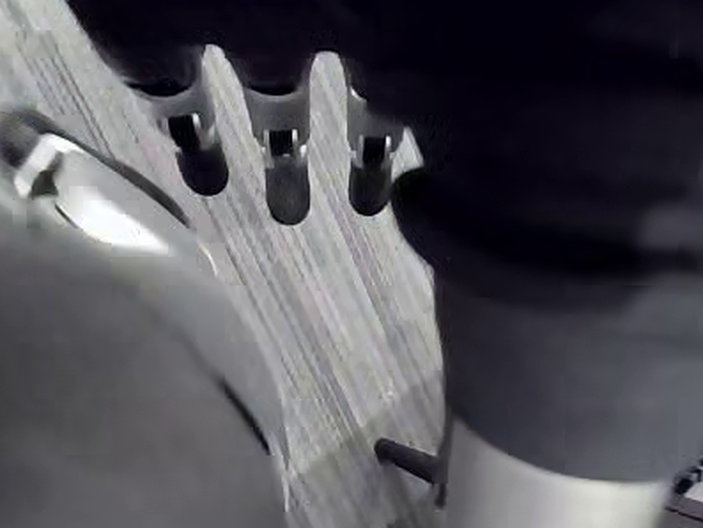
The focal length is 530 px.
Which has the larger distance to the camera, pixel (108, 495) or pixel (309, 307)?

pixel (309, 307)

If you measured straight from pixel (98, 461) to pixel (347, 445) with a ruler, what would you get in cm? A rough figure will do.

60 centimetres

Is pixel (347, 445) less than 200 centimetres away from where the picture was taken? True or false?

true

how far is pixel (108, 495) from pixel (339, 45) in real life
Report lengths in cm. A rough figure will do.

12 centimetres

